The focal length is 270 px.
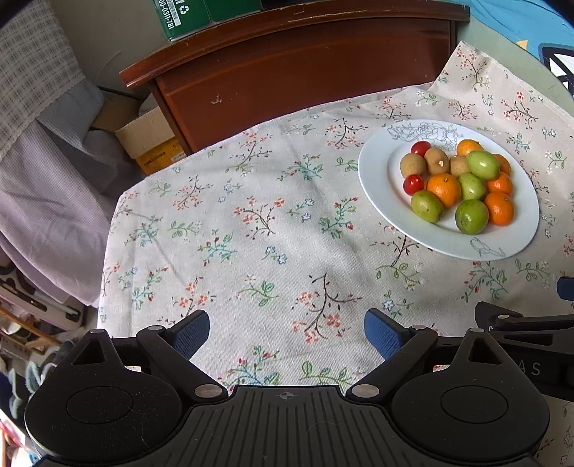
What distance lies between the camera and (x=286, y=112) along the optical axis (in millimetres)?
338

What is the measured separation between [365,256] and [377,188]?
0.069m

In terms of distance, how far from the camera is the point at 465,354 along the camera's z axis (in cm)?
6.8

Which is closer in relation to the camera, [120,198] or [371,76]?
[371,76]

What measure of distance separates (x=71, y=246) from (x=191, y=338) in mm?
502

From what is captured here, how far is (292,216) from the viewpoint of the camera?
0.250m

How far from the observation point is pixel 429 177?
0.214 m

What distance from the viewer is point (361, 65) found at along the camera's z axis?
29.5cm

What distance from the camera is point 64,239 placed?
401 mm

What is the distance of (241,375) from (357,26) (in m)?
0.398

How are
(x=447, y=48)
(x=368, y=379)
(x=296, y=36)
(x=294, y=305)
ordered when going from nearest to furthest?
1. (x=368, y=379)
2. (x=294, y=305)
3. (x=296, y=36)
4. (x=447, y=48)

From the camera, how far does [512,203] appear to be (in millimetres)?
175

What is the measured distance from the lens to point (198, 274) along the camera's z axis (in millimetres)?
239

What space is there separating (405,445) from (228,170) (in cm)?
31.8

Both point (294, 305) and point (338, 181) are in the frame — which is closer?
point (294, 305)

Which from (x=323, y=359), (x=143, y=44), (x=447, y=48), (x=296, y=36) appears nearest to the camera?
(x=323, y=359)

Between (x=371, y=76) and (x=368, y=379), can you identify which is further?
(x=371, y=76)

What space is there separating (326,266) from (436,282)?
91 mm

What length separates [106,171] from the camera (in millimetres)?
414

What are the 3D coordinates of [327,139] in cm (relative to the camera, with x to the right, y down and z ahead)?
(4.8, -13.2, 30.6)

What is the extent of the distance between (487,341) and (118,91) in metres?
0.840

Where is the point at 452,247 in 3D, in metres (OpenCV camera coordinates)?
(0.130, -0.001, 0.183)

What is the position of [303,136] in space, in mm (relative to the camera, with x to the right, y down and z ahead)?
(20, -138, 312)
